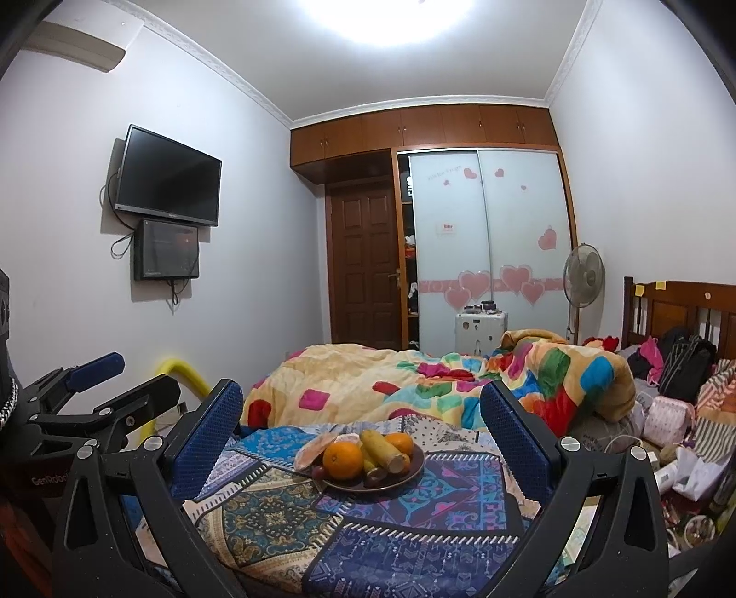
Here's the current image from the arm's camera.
### I need to know if the spot at <247, 374> is closer than 4.6 feet to the camera. Write 1 for yes and 0 for no.
0

### How far back from the lens is the spot at <487, 180>? Use a full sentence.
From where the picture was taken, the spot at <487, 180> is about 6.7 feet away.

### Camera distance of the spot at <216, 347>? Use a full sentence.
Along the camera's viewing axis, the spot at <216, 347> is 5.2 feet out.

### Tell me the distance between the camera and the spot at <192, 420>. Use a full sentence.
The estimated depth of the spot at <192, 420> from the camera is 0.3 feet.

